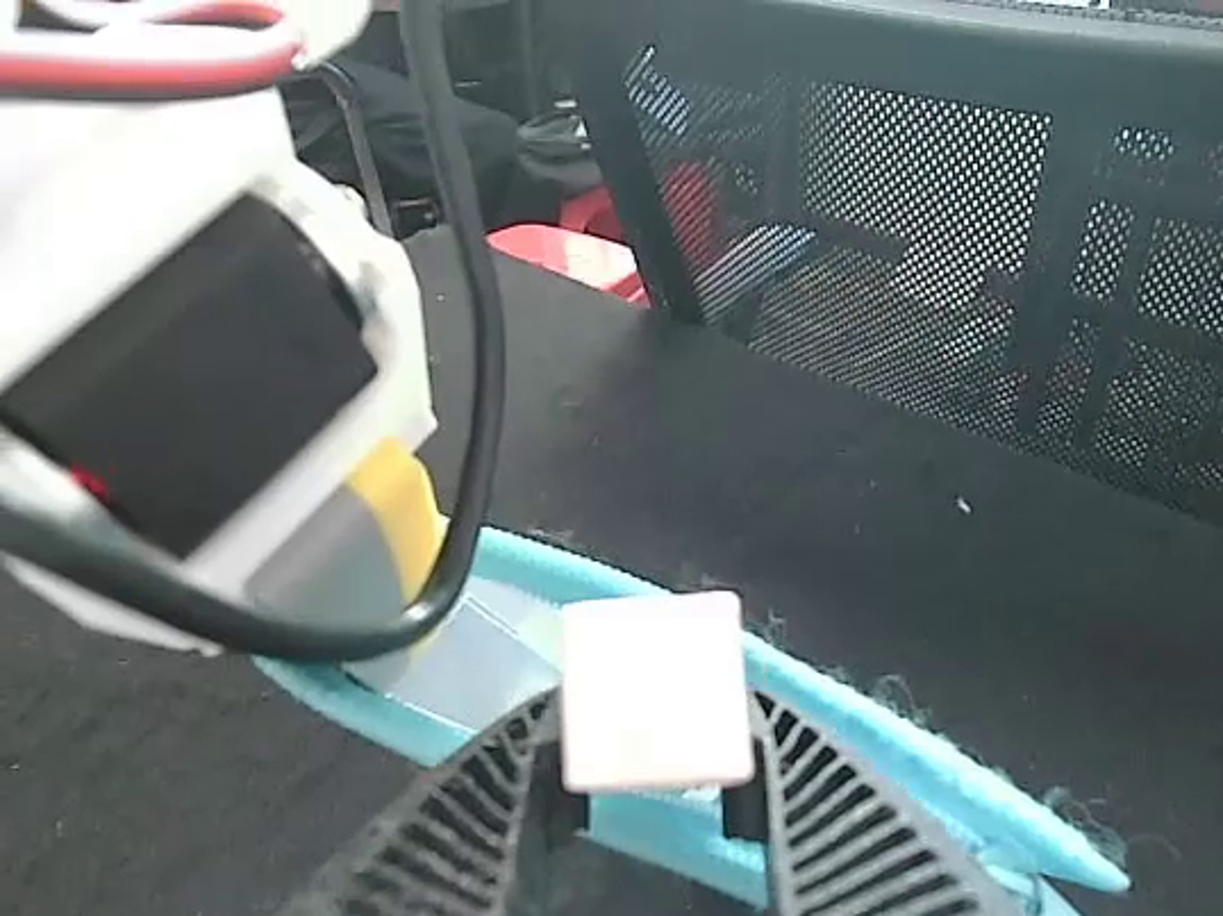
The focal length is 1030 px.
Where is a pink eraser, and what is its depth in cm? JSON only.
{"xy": [655, 685], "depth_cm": 11.6}
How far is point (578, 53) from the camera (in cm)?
47.5
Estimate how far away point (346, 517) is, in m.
0.129
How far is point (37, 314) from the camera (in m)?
0.096
